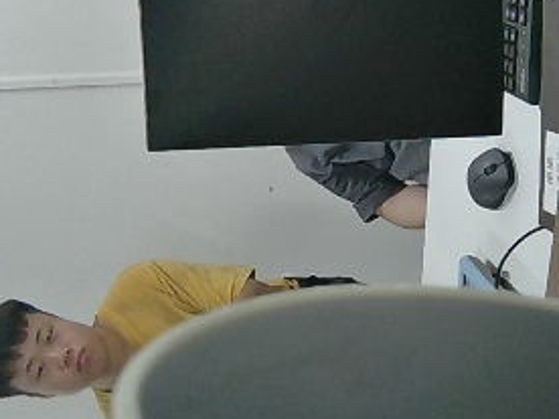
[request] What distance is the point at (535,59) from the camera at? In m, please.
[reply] 1.049 m
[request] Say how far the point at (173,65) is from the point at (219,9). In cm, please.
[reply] 6.1 cm
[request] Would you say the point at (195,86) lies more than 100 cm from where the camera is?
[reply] no
